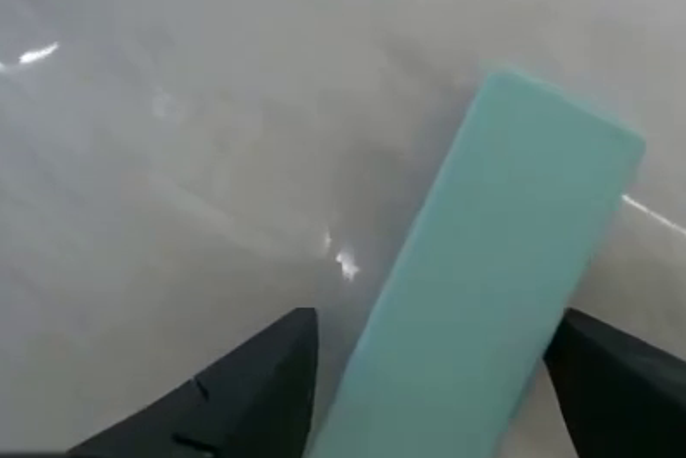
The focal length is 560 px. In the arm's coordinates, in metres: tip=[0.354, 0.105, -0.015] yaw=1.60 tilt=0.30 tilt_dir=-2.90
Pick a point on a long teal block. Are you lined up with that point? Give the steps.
Long teal block: at (493, 298)
Going straight down, the gripper lands at: (449, 335)
Gap right in the image ≈ 0.006 m
Gap up in the image ≈ 0.011 m
Image right, in the arm's axes = (cos(yaw), sin(yaw)) = (cos(1.60), sin(1.60)) = (-0.029, 1.000)
Image up, in the arm's axes = (-sin(yaw), cos(yaw)) = (-1.000, -0.029)
Move = gap right × image right + gap up × image up = 0.006 × (-0.029, 1.000) + 0.011 × (-1.000, -0.029) = (-0.011, 0.006) m
New position = tip + move = (0.354, 0.105) + (-0.011, 0.006) = (0.343, 0.111) m
Length of the move = √((-0.011)² + 0.006²) = 0.013 m
Lined up (within 0.02 m)? 0.013 < 0.02, so yes
